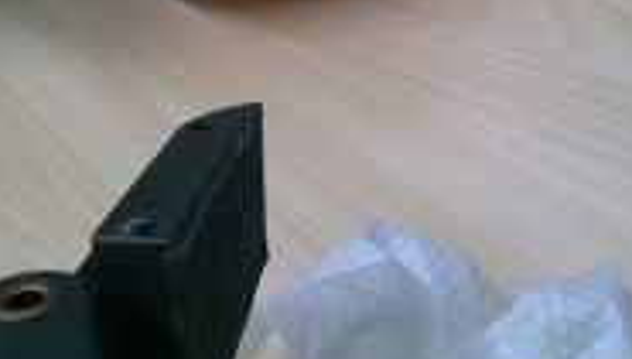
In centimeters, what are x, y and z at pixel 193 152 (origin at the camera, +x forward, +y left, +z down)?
(8.8, 1.4, -0.3)

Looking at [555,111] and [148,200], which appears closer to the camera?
[148,200]

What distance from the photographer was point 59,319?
66mm

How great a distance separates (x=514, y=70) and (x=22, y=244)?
0.164 m

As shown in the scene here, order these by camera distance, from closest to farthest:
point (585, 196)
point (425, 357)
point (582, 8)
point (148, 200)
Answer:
point (148, 200)
point (425, 357)
point (585, 196)
point (582, 8)

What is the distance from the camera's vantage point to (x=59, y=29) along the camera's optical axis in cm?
33.0

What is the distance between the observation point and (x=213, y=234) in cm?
8.1

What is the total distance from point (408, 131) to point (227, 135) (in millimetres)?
137

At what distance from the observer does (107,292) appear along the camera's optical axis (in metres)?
0.073

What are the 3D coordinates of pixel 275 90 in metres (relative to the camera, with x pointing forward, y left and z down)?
(0.257, 0.014, -0.031)

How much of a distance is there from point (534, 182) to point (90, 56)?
0.193 metres

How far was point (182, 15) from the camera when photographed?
0.307 meters

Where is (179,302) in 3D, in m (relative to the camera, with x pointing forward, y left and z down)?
(0.073, 0.013, 0.011)

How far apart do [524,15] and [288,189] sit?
99mm

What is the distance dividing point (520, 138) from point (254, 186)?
0.129 m

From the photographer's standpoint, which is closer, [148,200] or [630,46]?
[148,200]

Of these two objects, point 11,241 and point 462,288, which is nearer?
point 462,288

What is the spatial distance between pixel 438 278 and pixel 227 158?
0.258ft

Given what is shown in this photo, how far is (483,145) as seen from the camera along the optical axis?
0.211 m

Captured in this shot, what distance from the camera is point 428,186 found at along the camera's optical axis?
0.208 meters

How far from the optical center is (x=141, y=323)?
0.074 metres

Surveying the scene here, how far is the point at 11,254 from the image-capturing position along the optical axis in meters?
0.245

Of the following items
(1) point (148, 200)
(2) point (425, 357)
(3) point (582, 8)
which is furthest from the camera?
(3) point (582, 8)
